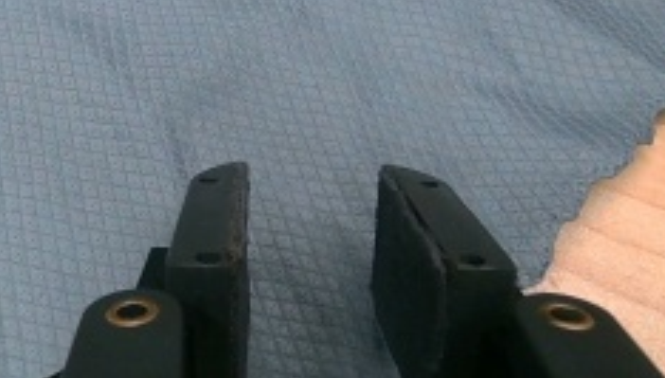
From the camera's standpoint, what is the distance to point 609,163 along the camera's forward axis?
129mm

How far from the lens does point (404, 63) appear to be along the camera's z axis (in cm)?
13.6

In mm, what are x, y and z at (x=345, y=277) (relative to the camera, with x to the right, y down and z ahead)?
(2, 14, 101)

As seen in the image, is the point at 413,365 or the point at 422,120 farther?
the point at 422,120

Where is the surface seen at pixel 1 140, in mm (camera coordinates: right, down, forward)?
(-67, -10, 118)

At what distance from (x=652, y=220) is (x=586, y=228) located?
0.043 ft

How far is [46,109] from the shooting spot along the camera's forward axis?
0.122 meters

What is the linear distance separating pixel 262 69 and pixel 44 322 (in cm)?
6.7

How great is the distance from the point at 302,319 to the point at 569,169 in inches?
2.58

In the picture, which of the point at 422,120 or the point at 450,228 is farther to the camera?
the point at 422,120

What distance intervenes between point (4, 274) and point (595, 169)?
0.115 metres

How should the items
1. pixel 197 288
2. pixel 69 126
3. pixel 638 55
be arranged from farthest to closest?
pixel 638 55 > pixel 69 126 > pixel 197 288

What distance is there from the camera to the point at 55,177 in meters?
0.115

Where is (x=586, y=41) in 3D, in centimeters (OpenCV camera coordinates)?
(5.6, -3.3, 14.4)

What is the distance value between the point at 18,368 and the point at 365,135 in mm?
78

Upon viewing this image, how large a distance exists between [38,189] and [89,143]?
13 millimetres

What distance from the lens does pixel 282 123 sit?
126 mm

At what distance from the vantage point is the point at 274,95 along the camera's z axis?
129 mm

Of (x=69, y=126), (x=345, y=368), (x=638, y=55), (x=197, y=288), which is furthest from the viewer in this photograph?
(x=638, y=55)

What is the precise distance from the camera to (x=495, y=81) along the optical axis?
5.38 inches

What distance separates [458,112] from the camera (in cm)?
13.2

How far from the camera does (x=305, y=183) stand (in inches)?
4.70
